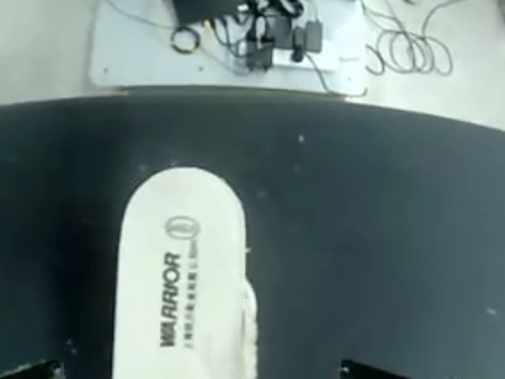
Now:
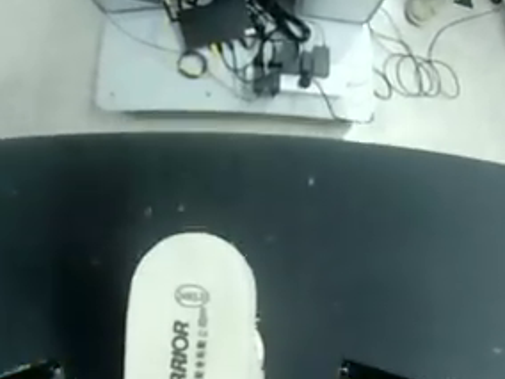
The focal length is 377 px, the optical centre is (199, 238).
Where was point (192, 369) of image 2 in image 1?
[184, 301]
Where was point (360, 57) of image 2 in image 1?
[353, 33]
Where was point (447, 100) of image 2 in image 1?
[440, 77]
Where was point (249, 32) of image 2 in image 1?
[242, 9]
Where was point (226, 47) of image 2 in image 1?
[219, 23]
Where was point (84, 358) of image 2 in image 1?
[78, 319]
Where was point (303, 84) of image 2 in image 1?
[295, 59]
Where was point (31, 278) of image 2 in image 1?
[26, 239]
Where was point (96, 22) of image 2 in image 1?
[90, 0]
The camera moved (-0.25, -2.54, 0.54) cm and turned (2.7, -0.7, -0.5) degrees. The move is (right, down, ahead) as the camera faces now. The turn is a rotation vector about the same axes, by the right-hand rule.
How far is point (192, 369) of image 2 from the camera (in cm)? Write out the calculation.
In image 1: (184, 301)
Lens distortion: too large to triangulate
Estimated depth ≈ 18.8 cm
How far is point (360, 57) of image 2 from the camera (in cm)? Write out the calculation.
In image 1: (353, 33)
Lens distortion: too large to triangulate
Estimated depth ≈ 91.5 cm
